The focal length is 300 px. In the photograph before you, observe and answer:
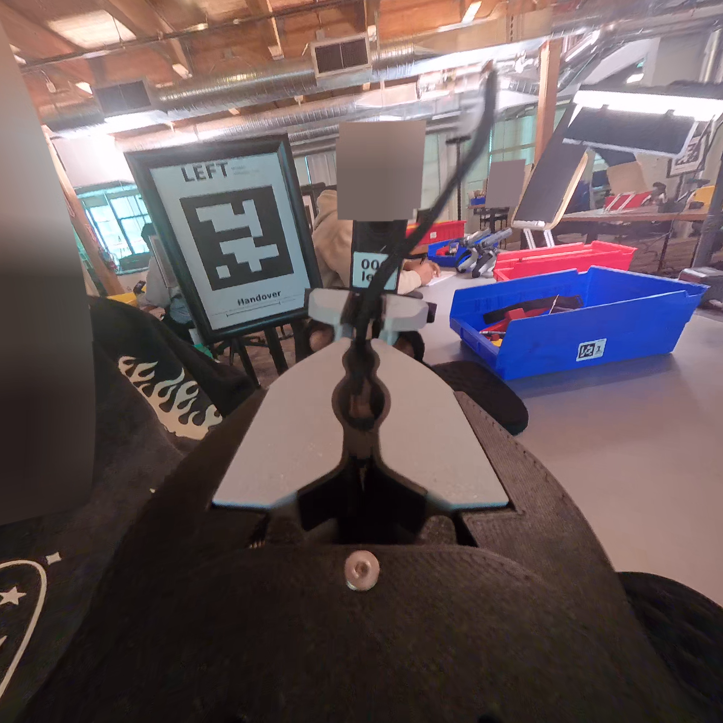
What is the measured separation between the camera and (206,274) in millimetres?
538

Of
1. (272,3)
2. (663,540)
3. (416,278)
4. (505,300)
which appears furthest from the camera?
(272,3)

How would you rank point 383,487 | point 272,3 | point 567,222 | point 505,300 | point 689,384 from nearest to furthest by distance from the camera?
1. point 383,487
2. point 689,384
3. point 505,300
4. point 567,222
5. point 272,3

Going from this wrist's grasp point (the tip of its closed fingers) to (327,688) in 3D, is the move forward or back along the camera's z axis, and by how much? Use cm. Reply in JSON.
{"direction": "back", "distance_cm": 10.6}

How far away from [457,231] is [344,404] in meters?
2.17

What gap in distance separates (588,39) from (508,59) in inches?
38.64

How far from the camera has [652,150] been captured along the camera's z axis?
654 mm

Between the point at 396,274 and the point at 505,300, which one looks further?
the point at 505,300

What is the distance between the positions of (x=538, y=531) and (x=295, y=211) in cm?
60.1

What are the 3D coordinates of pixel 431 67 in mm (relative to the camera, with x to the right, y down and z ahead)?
(899, -3767, 3883)

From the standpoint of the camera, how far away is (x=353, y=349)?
0.12 metres

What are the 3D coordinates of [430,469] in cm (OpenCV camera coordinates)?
(1.6, 2.5, 7.1)

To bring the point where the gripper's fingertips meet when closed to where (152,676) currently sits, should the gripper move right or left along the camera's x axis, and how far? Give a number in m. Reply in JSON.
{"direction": "left", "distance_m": 0.027}

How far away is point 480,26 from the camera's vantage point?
357.7cm

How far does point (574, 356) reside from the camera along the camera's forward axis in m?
0.46

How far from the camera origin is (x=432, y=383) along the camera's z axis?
9.9 cm

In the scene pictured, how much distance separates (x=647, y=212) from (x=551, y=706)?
302.0 centimetres

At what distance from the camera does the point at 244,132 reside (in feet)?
16.18

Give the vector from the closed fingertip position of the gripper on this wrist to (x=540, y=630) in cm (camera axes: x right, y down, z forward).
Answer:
(2.6, 4.7, -10.1)

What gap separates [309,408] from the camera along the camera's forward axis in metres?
0.09

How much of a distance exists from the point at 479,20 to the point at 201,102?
352.5cm

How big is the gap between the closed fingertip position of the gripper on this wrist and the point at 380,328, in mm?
18

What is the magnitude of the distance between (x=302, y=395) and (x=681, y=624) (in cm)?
26.5

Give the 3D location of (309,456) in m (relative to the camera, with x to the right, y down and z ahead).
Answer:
(-0.013, 0.023, 0.074)

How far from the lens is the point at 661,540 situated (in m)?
0.24
